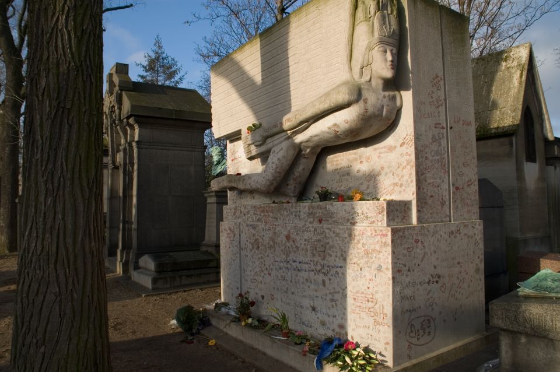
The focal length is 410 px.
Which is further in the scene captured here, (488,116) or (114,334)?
(488,116)

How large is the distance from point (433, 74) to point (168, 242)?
7.23 m

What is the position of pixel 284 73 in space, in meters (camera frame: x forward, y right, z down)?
(5.17, 0.06, -1.41)

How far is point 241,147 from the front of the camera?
20.1ft

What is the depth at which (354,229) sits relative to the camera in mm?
3721

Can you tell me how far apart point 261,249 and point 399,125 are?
2207 mm

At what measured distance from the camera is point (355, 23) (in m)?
4.08

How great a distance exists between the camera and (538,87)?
720 centimetres

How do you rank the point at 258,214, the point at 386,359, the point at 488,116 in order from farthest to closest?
the point at 488,116 > the point at 258,214 > the point at 386,359

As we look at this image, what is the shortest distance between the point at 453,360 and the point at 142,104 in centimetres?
809

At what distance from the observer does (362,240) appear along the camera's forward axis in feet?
11.9

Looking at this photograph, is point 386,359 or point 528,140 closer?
point 386,359

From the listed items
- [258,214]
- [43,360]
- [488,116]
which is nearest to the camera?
[43,360]

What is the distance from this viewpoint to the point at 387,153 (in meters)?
3.95

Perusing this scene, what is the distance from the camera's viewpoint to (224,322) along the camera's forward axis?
17.0 ft

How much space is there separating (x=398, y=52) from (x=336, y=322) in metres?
2.63

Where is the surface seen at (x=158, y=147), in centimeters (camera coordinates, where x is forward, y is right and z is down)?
(952, -282, -89)

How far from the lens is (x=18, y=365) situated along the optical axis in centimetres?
282

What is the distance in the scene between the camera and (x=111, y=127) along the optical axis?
34.6 feet

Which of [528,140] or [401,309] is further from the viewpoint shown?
[528,140]

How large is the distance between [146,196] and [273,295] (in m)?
5.52

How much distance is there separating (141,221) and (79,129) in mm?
6609

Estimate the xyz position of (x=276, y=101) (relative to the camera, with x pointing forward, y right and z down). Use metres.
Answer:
(5.26, -0.04, -1.09)
